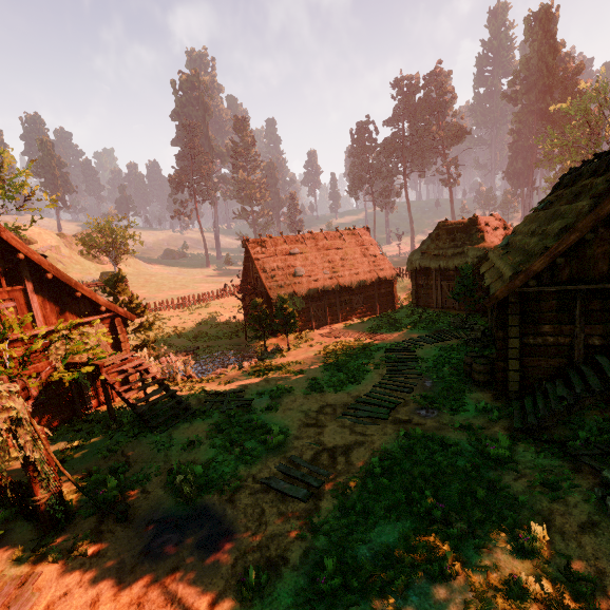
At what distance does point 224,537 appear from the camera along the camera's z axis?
684 centimetres

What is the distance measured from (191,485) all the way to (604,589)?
26.4ft

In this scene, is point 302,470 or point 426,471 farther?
point 302,470

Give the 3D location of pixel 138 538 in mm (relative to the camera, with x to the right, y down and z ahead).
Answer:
(-3551, 5010, 7116)

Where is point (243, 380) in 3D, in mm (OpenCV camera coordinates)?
(-3007, 3712, 16428)

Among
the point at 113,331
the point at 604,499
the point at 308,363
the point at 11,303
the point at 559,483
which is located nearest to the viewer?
the point at 604,499

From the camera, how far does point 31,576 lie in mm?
6468

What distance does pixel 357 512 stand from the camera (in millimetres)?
6907

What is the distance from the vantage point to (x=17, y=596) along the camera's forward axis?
608 cm

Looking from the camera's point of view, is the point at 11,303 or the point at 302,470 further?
the point at 11,303

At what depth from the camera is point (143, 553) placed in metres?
6.73

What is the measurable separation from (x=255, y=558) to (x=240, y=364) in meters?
13.4

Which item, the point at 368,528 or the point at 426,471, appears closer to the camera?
the point at 368,528

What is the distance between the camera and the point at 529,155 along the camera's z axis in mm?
75062

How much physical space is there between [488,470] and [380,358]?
28.7 ft

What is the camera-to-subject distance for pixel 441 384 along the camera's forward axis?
506 inches

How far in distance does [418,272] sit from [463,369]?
47.5ft

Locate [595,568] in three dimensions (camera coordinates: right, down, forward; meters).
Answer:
(4.53, 4.11, 5.12)

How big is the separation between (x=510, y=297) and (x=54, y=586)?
13219 millimetres

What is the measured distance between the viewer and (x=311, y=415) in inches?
458

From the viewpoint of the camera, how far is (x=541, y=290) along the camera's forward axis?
10.3 metres

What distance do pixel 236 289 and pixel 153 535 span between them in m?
35.9

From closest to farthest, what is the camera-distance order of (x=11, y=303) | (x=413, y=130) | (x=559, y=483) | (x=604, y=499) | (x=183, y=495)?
(x=604, y=499), (x=559, y=483), (x=183, y=495), (x=11, y=303), (x=413, y=130)
